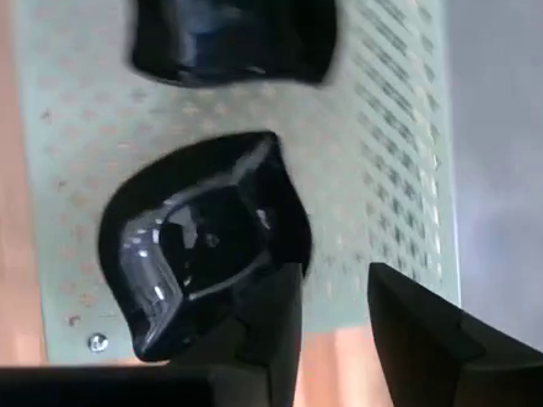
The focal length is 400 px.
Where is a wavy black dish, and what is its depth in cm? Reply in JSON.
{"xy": [205, 228], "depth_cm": 17.5}
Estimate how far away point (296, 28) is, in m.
0.174
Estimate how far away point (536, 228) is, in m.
1.390
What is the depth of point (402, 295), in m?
0.083
